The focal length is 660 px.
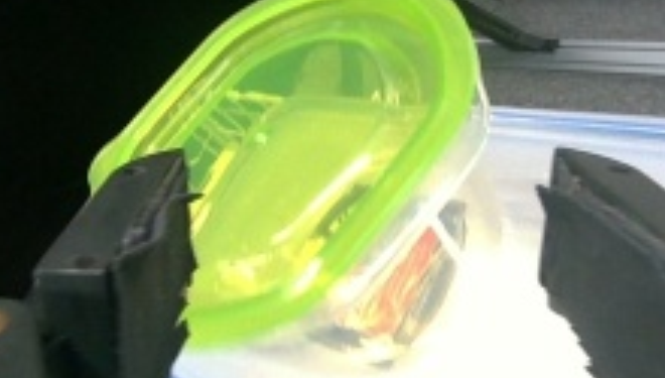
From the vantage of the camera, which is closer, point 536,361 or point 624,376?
point 624,376

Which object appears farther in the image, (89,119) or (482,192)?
(89,119)

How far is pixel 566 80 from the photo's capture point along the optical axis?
1.36m

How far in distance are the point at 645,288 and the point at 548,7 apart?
5.151ft

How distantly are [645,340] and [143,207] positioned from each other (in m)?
0.06

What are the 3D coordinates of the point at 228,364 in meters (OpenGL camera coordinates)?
(-0.033, -0.055, -0.208)

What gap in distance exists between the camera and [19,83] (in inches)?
45.22

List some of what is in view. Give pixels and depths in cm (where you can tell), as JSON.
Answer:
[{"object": "blue-rimmed lid", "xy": [545, 370], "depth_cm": 15.6}, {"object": "lime-green lid", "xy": [324, 161]}]

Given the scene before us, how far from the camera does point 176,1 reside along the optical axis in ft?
4.26

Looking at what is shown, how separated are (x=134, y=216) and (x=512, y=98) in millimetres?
1404

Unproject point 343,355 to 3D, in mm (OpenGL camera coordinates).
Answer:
(3, -46, -186)

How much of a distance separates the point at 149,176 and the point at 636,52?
54.72 inches

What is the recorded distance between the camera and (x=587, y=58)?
1.36 m

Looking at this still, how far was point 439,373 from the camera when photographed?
168 mm

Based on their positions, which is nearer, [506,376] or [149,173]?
[149,173]

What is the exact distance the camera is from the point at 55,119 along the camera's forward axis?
120.5cm

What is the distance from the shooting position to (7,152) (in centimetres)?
116.7

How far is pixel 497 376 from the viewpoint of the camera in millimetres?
161
